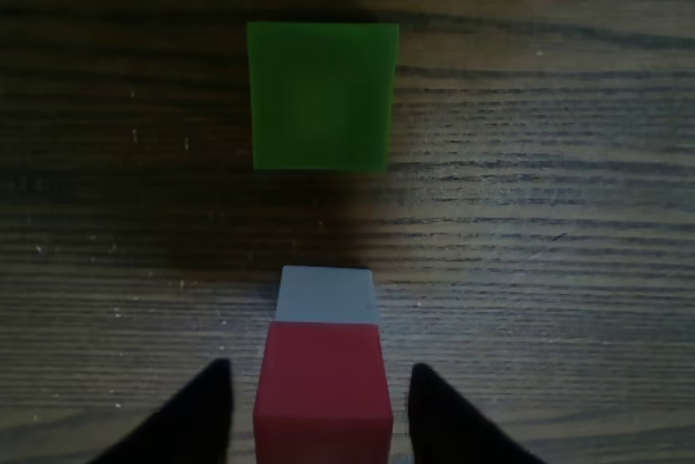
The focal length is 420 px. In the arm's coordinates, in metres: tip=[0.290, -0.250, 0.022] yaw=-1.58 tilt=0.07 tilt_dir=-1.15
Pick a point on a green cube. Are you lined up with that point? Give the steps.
Green cube: at (322, 94)
Where the gripper would land: (316, 303)
Gap right in the image ≈ 0.001 m
Gap up in the image ≈ 0.064 m
Image right, in the arm's axes = (cos(yaw), sin(yaw)) = (cos(-1.58), sin(-1.58)) = (-0.009, -1.000)
Image up, in the arm's axes = (-sin(yaw), cos(yaw)) = (1.000, -0.009)
Move = gap right × image right + gap up × image up = 0.001 × (-0.009, -1.000) + 0.064 × (1.000, -0.009) = (0.064, -0.002) m
Target = tip + move = (0.290, -0.250) + (0.064, -0.002) = (0.354, -0.252) m
Distance to move = √(0.064² + (-0.002)²) = 0.064 m
Lined up (within 0.02 m)? 0.064 ≥ 0.02, so no
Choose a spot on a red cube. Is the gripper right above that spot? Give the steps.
Red cube: at (323, 395)
Where the gripper would land: (316, 303)
Gap right in the image ≈ 0.001 m
Gap up in the image ≈ 0.012 m (measured parallel to the ground, though from here the point appears below the landing spot)
Image right, in the arm's axes = (cos(yaw), sin(yaw)) = (cos(-1.58), sin(-1.58)) = (-0.009, -1.000)
Image up, in the arm's axes = (-sin(yaw), cos(yaw)) = (1.000, -0.009)
Move = gap right × image right + gap up × image up = 0.001 × (-0.009, -1.000) + 0.012 × (1.000, -0.009) = (0.012, -0.001) m
Target = tip + move = (0.290, -0.250) + (0.012, -0.001) = (0.302, -0.251) m
Distance to move = √(0.012² + (-0.001)²) = 0.012 m
Lined up (within 0.02 m)? 0.012 < 0.02, so yes
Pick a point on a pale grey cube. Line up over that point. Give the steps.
Pale grey cube: at (326, 295)
Where the gripper would land: (316, 303)
Gap right in the image ≈ 0.003 m
Gap up in the image ≈ 0.013 m
Image right, in the arm's axes = (cos(yaw), sin(yaw)) = (cos(-1.58), sin(-1.58)) = (-0.009, -1.000)
Image up, in the arm's axes = (-sin(yaw), cos(yaw)) = (1.000, -0.009)
Move = gap right × image right + gap up × image up = 0.003 × (-0.009, -1.000) + 0.013 × (1.000, -0.009) = (0.013, -0.003) m
Target = tip + move = (0.290, -0.250) + (0.013, -0.003) = (0.303, -0.253) m
Distance to move = √(0.013² + (-0.003)²) = 0.013 m
Lined up before the move (within 0.02 m)? 0.013 < 0.02, so yes
